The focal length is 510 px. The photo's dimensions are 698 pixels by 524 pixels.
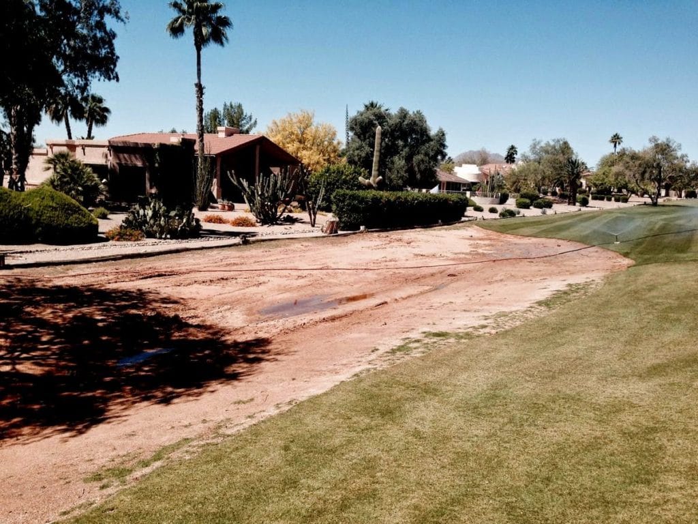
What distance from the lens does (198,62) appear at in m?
40.7

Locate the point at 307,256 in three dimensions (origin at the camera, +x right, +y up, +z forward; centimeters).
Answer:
(-158, 19, 1931)

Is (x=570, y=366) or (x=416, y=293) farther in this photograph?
(x=416, y=293)

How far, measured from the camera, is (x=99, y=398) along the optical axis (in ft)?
23.5

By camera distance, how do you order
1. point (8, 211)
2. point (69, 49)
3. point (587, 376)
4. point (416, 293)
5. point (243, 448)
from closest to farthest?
1. point (243, 448)
2. point (587, 376)
3. point (416, 293)
4. point (8, 211)
5. point (69, 49)

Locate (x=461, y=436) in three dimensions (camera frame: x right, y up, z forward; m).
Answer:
(1.14, -1.77, 5.20)

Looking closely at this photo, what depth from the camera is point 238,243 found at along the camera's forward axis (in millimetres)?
21172

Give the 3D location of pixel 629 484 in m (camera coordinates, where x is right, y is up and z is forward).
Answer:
(2.25, -1.78, 4.11)

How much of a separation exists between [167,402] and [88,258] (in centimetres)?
1059

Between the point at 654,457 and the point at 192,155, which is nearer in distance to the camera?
the point at 654,457

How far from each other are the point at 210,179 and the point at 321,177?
835 centimetres

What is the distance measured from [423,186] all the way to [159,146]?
45896 millimetres

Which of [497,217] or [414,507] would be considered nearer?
[414,507]

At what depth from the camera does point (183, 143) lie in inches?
1009

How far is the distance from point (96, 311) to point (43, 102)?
23.8m

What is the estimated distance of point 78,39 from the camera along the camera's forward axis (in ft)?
121

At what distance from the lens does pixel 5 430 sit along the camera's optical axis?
6148 millimetres

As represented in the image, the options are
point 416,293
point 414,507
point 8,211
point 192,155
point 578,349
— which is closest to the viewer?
point 414,507

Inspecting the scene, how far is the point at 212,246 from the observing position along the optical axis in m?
19.9

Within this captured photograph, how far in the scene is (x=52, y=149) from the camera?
39438 millimetres

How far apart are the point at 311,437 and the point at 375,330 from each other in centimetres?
512

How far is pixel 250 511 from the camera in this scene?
4086mm

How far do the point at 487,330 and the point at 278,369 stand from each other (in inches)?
162
